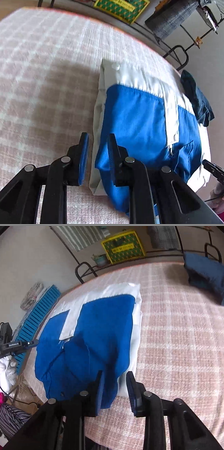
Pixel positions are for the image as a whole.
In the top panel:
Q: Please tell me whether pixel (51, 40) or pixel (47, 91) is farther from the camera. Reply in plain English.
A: Looks like pixel (51, 40).
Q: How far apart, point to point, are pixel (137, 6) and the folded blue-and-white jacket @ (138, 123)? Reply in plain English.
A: I'd say 0.915 metres.
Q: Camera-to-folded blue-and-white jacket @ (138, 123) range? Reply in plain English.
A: It's roughly 0.185 metres from the lens.
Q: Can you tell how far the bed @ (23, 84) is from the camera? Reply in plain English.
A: The camera is 0.176 metres from the bed @ (23, 84).
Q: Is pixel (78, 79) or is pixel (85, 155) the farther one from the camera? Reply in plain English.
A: Pixel (78, 79) lies farther out.
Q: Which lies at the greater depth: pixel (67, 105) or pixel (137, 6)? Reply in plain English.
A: Looks like pixel (137, 6).
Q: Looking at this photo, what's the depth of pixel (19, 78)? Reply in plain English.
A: 0.178 metres or so.
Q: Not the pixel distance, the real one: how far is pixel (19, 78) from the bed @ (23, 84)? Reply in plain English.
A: Approximately 0.018 metres.
